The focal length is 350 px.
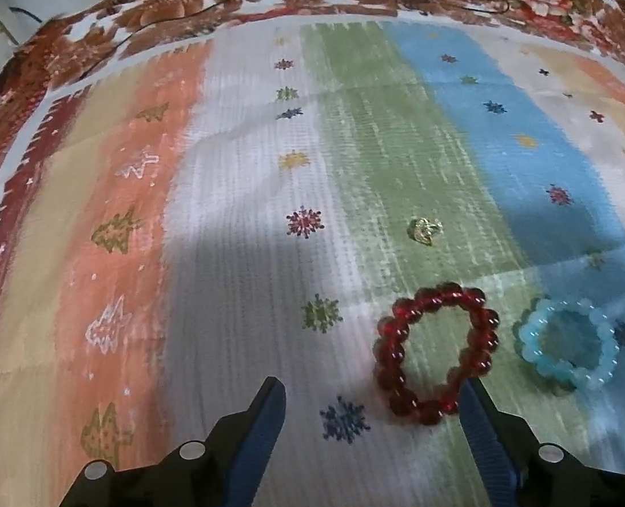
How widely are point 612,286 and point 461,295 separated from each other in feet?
0.395

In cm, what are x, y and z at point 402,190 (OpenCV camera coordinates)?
(5.9, -4.3, 22.5)

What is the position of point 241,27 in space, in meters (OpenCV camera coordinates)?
(-0.114, -0.323, 0.419)

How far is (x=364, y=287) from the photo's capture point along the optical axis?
188 millimetres

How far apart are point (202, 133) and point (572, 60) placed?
1.809 feet

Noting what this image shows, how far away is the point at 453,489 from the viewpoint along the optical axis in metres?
0.125

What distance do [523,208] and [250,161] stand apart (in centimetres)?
19.7

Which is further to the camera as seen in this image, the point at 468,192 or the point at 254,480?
the point at 468,192

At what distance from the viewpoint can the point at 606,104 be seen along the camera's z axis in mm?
308

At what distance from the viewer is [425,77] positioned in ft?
1.031

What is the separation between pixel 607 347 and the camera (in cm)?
15.1

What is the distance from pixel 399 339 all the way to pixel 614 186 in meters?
0.249

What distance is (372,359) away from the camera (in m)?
0.165

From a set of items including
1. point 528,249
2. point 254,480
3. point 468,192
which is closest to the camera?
point 254,480

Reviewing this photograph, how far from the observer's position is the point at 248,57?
0.355 metres

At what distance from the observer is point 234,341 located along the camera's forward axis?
174mm

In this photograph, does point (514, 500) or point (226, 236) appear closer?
point (514, 500)
